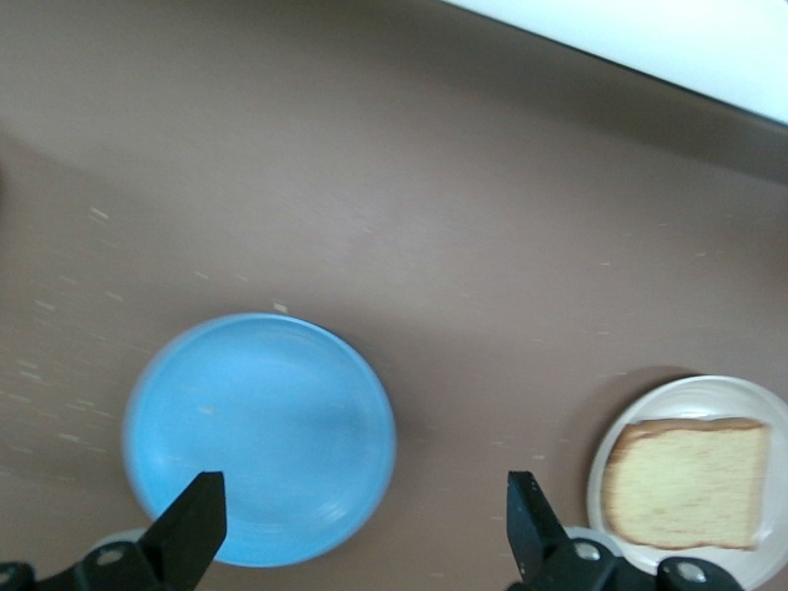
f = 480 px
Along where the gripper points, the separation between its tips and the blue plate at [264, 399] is 21.3 cm.
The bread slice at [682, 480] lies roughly 35.8 cm from the fingertips.
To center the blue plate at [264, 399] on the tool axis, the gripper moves 9.7 cm to the left and 3.5 cm down.
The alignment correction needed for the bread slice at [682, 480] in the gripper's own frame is 25.2 cm to the right and 11.1 cm down.
